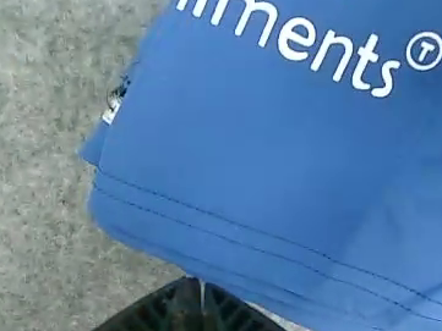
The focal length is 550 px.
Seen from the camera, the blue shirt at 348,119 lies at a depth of 18.9 centimeters.
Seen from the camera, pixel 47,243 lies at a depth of 23.6 centimeters.
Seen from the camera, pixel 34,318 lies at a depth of 24.5 centimeters.
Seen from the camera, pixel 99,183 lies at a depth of 18.8 centimeters.
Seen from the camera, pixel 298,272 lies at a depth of 19.7 centimeters.
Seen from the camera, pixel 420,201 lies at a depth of 18.8 centimeters.
